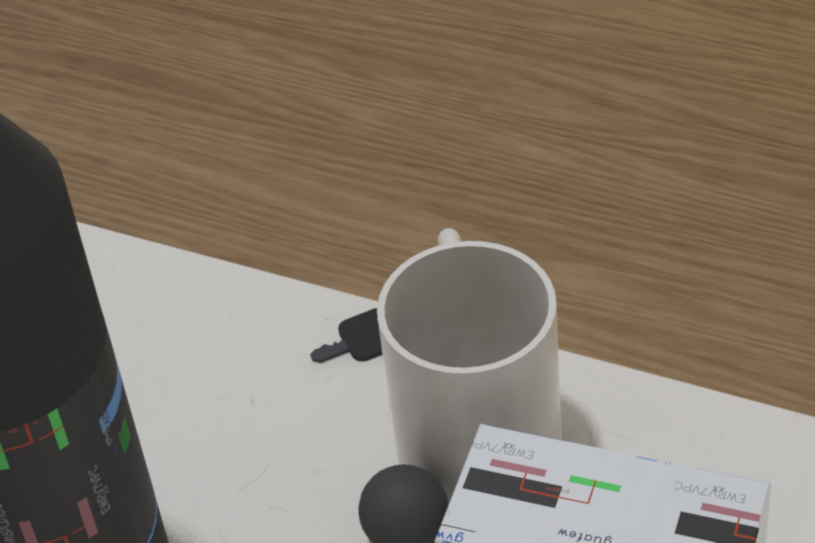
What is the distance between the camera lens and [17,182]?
691 millimetres

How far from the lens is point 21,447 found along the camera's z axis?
74.7cm

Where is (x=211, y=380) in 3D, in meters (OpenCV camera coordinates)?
(-0.094, 0.053, 0.954)

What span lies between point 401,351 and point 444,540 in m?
0.089

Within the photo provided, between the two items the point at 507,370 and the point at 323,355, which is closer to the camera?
the point at 507,370

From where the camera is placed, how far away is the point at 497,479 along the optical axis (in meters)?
0.798

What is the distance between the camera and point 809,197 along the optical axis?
2.214 metres

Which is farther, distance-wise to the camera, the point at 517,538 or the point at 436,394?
the point at 436,394

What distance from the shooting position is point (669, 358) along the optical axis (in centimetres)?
206.8

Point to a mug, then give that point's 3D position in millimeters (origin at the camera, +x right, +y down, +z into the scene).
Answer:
(468, 327), at (28, 26, 906)

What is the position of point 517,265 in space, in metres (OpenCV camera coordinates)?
(0.048, -0.003, 0.864)

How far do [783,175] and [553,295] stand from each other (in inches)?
57.10

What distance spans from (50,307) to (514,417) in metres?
0.223

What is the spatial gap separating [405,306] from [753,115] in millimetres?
1508

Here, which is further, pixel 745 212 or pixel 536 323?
pixel 745 212

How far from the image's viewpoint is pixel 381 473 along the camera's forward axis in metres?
0.860

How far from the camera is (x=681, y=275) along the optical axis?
2.148 metres

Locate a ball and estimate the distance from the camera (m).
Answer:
[402,506], 0.846 m

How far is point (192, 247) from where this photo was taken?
7.349 feet
